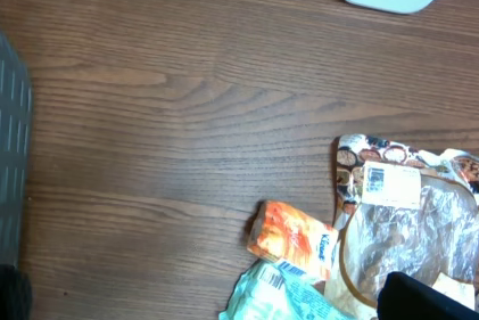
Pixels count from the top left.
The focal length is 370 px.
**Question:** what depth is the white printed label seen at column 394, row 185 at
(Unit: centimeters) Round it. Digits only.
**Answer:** 34

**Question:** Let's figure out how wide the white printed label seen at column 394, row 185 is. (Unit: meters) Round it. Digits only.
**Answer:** 0.05

